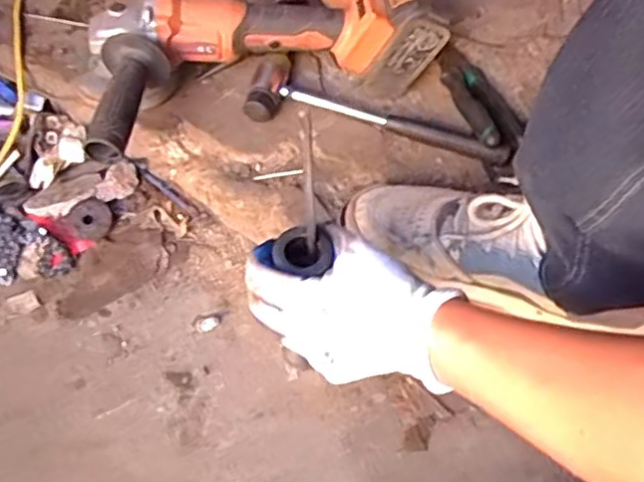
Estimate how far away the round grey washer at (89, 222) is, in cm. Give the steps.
Edge pixels: (75, 235), (108, 205)
True span across the line of sight ≈ 4.6 cm
Apparent span = √((108 − 75)² + (235 − 205)²) = 45 px
Focal length ≈ 620 px
Depth = focal length × true span / apparent span = 620 × 4.6 / 45 = 63.4 cm
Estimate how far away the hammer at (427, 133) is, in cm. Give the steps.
Edge pixels: (244, 102), (510, 151)
True span across the line of sight ≈ 28.0 cm
Apparent span = √((510 − 244)² + (151 − 102)²) = 270 px
Depth = focal length × true span / apparent span = 620 × 28.0 / 270 = 64.3 cm
